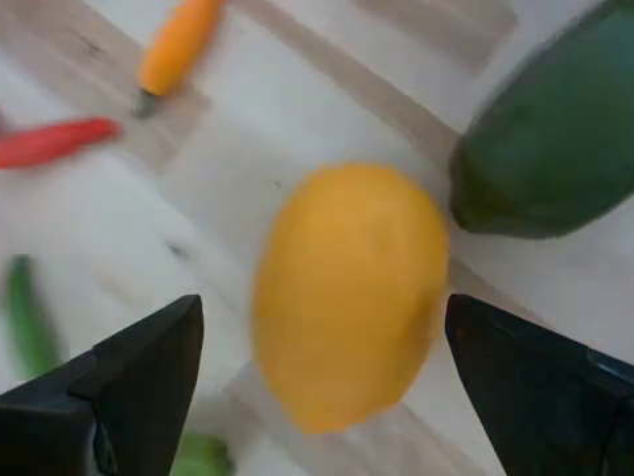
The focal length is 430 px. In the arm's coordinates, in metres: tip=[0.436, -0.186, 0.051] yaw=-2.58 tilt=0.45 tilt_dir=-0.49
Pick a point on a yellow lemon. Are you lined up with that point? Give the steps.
Yellow lemon: at (350, 294)
Spot straight below the gripper: (328, 313)
Error right in the picture ≈ 0.006 m
Error up in the picture ≈ 0.006 m
Picture right, in the arm's axes = (cos(yaw), sin(yaw)) = (cos(-2.58), sin(-2.58)) = (-0.846, -0.533)
Picture up, in the arm's axes = (-sin(yaw), cos(yaw)) = (0.533, -0.846)
Move = error right * picture right + error up * picture up = 0.006 * (-0.846, -0.533) + 0.006 * (0.533, -0.846) = (-0.002, -0.008) m
Target = tip + move = (0.436, -0.186) + (-0.002, -0.008) = (0.434, -0.194) m
Length of the move = sqrt((-0.002)^2 + (-0.008)^2) = 0.008 m
Lined up (within 0.02 m)? 0.008 < 0.02, so yes
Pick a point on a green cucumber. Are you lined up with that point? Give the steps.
Green cucumber: at (585, 126)
Spot straight below the gripper: (328, 313)
Error right in the picture ≈ 0.064 m
Error up in the picture ≈ 0.047 m
Picture right, in the arm's axes = (cos(yaw), sin(yaw)) = (cos(-2.58), sin(-2.58)) = (-0.846, -0.533)
Picture up, in the arm's axes = (-sin(yaw), cos(yaw)) = (0.533, -0.846)
Move = error right * picture right + error up * picture up = 0.064 * (-0.846, -0.533) + 0.047 * (0.533, -0.846) = (-0.029, -0.074) m
Target = tip + move = (0.436, -0.186) + (-0.029, -0.074) = (0.407, -0.260) m
Length of the move = sqrt((-0.029)^2 + (-0.074)^2) = 0.079 m
Lined up (within 0.02 m)? 0.079 >= 0.02, so no
